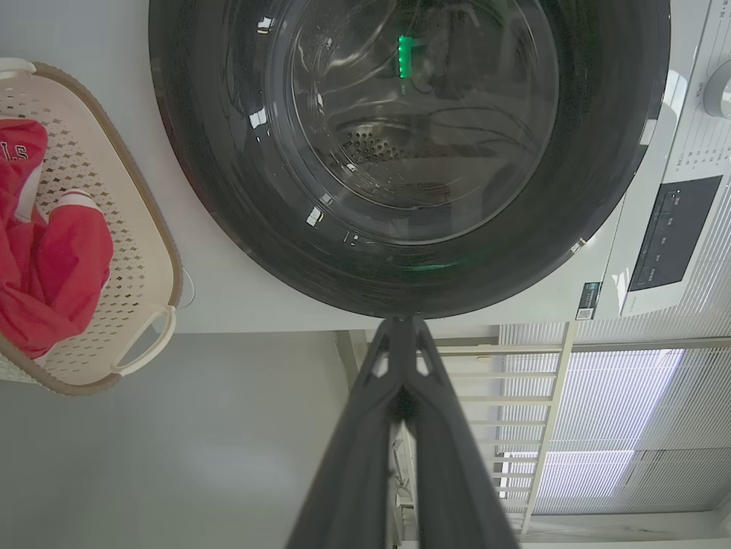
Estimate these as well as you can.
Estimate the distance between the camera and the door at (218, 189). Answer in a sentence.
That's 40.2 cm.

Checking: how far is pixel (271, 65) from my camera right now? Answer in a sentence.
Its depth is about 38.3 cm.

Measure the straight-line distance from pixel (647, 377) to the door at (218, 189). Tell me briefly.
Around 211.3 cm.

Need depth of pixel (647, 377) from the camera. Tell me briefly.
171.5 cm or so.

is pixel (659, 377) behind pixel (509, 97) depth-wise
yes

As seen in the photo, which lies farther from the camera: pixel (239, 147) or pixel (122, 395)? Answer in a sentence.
Pixel (122, 395) lies farther out.

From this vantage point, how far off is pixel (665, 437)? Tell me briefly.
Depth: 193.2 cm.

